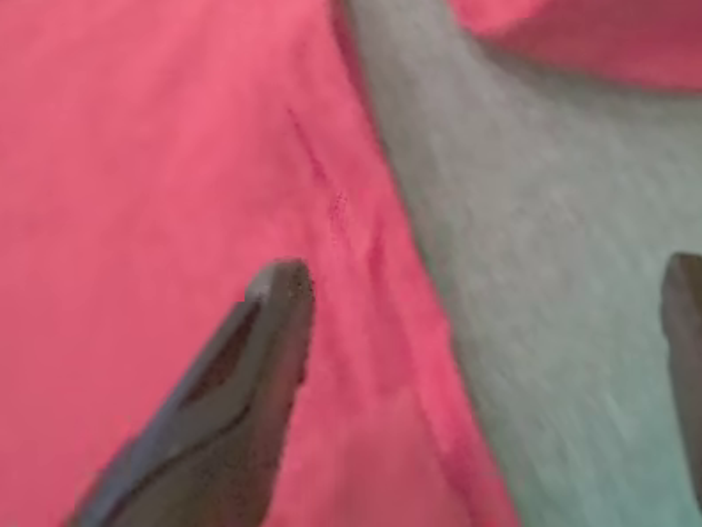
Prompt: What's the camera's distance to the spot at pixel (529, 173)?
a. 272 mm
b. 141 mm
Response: b

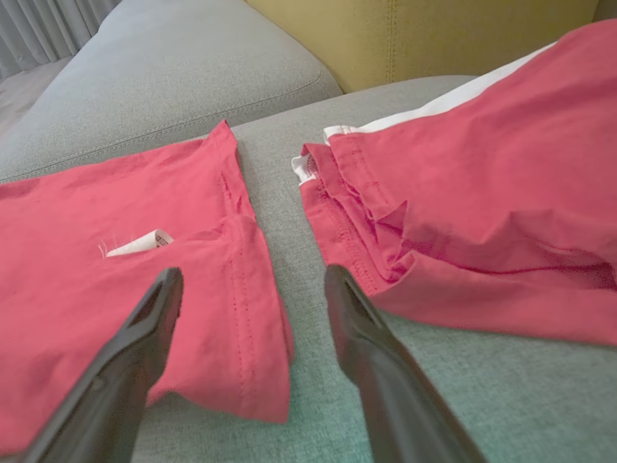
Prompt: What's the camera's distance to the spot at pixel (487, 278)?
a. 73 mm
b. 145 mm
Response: b

